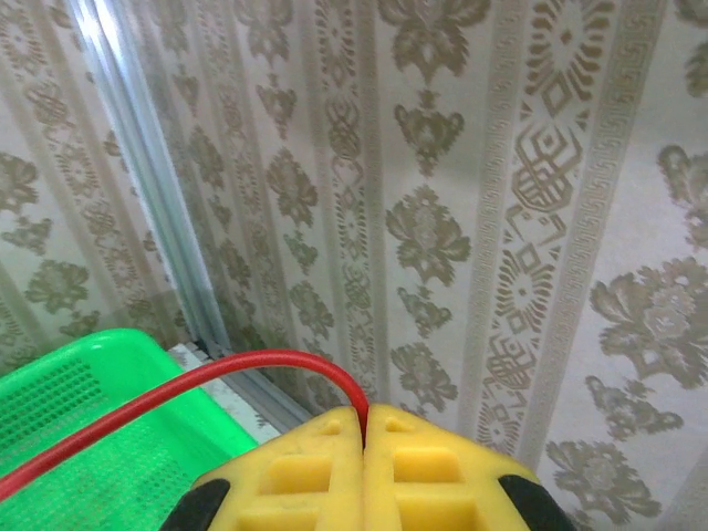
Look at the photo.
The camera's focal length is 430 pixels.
What is the distance between the camera and the spot at (x=216, y=351)?
(1) 51 inches (2) 27 inches (3) 96 inches
2

Tell me how far into the scene the spot at (x=501, y=431) sits, measured from the camera.
(1) 7 inches (2) 13 inches
2

how far away is the spot at (x=120, y=134) from the camera in this shot
(1) 13 inches (2) 20 inches
2

Need depth of the spot at (x=643, y=87) from the camera.
(1) 7 inches (2) 4 inches
1

Work out how far the green basket at (x=144, y=459) is from the camera's viewpoint.
(1) 32 inches (2) 55 inches (3) 19 inches
3

Depth of the spot at (x=611, y=291) from the viewer?
(1) 4 inches (2) 16 inches (3) 9 inches (4) 32 inches
3

Tell me how far it is between the green basket at (x=144, y=459) and the spot at (x=501, y=431).
(1) 30 inches (2) 16 inches
2

What's the depth of the spot at (x=59, y=18) in this frame?
(1) 8 inches (2) 2 inches (3) 4 inches (4) 17 inches
4

